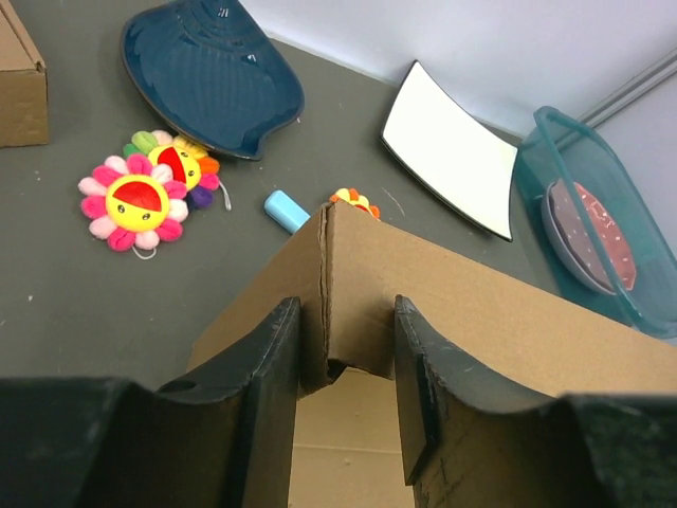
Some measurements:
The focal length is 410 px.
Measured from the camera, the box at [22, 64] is 9.2 inches away.
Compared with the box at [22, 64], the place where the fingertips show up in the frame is lower.
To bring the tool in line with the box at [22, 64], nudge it left.
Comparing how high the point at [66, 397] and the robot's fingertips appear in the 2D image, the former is lower.
